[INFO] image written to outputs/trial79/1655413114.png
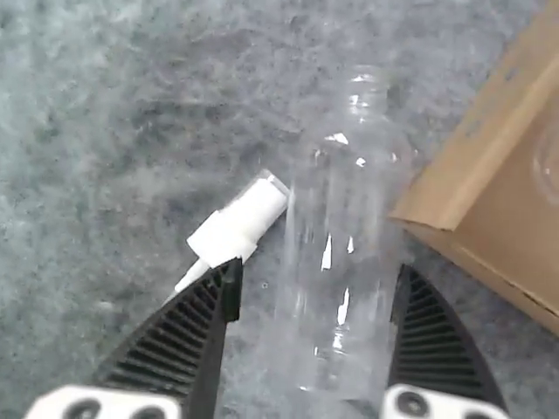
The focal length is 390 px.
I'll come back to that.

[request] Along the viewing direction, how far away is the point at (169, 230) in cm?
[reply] ~16.6 centimetres.
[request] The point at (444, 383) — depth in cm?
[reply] ~8.3 centimetres.
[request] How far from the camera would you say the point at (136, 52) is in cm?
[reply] ~16.3 centimetres.
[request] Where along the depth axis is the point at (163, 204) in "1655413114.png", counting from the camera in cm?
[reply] ~16.5 centimetres.
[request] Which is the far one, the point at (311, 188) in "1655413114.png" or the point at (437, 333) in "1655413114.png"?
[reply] The point at (311, 188) in "1655413114.png".
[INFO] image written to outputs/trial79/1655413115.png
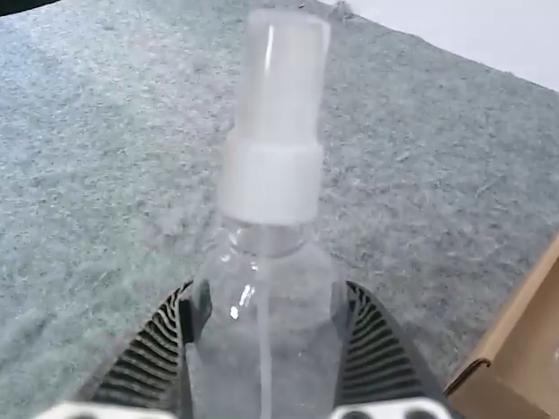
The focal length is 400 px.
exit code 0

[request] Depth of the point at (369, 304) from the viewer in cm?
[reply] ~11.3 centimetres.
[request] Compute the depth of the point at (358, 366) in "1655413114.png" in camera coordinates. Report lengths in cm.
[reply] ~16.5 centimetres.
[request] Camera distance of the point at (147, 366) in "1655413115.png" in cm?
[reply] ~9.0 centimetres.
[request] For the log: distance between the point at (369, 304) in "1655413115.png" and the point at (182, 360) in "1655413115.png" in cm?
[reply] ~5.2 centimetres.
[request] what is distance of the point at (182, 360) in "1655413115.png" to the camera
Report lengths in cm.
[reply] ~9.5 centimetres.
